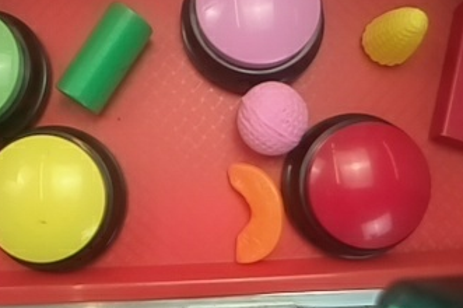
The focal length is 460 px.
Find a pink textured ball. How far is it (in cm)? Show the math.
Pixel: (270, 116)
Edges: (246, 144), (297, 93)
Apparent size = √((297 - 246)² + (144 - 93)²) = 72 px
True size ≈ 4.1 cm
Distance = focal length · true size / apparent size = 460 · 4.1 / 72 = 26.2 cm
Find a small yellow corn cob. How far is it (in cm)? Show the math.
Pixel: (396, 35)
Edges: (369, 56), (424, 13)
Apparent size = √((424 - 369)² + (56 - 13)²) = 70 px
True size ≈ 3.9 cm
Distance = focal length · true size / apparent size = 460 · 3.9 / 70 = 25.6 cm
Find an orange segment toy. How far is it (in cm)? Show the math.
Pixel: (259, 214)
Edges: (253, 166), (262, 259)
Apparent size = √((262 - 253)² + (259 - 166)²) = 93 px
True size ≈ 5.7 cm
Distance = focal length · true size / apparent size = 460 · 5.7 / 93 = 28.2 cm
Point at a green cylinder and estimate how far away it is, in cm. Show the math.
Pixel: (102, 55)
Edges: (76, 102), (136, 13)
Apparent size = √((136 - 76)² + (102 - 13)²) = 107 px
True size ≈ 6.3 cm
Distance = focal length · true size / apparent size = 460 · 6.3 / 107 = 27.1 cm
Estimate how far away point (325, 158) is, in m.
0.259
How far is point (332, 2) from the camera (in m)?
0.295
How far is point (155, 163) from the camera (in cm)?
28.8
